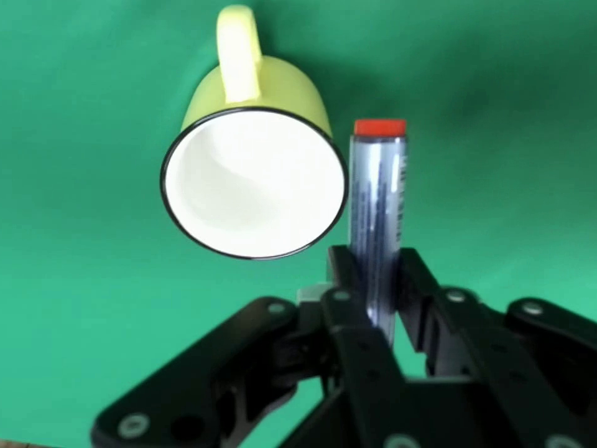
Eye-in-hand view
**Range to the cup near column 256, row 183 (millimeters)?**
238 millimeters

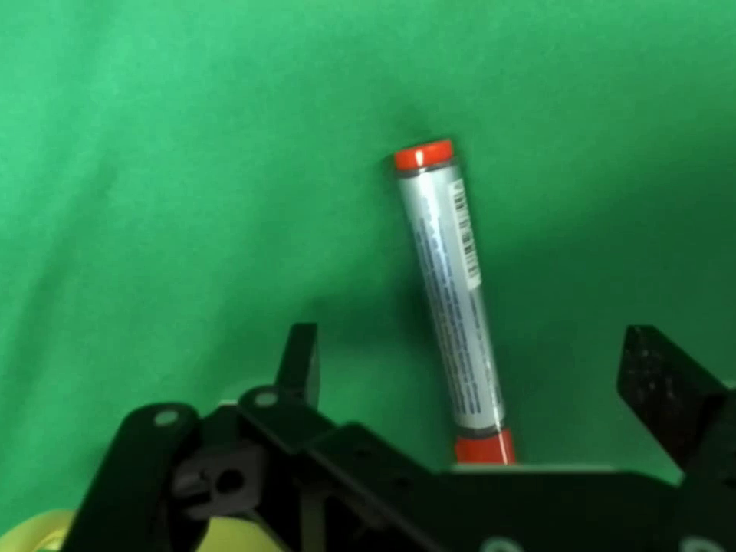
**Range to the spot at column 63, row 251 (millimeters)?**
166 millimeters

